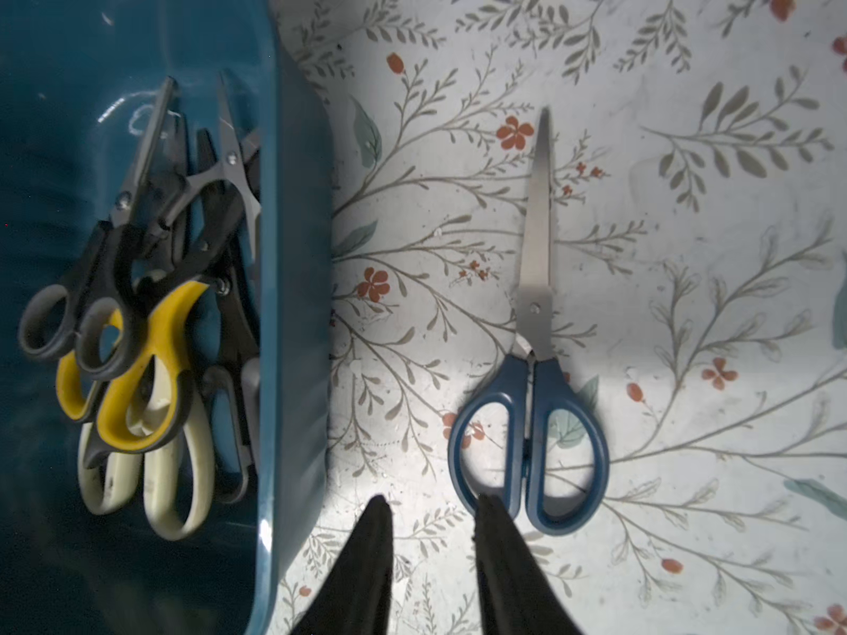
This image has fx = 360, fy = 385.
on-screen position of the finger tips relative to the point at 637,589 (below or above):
above
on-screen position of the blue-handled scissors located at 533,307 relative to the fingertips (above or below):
above
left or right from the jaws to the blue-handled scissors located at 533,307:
right
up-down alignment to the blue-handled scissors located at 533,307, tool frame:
up 1.9cm
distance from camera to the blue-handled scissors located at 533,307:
15.7cm
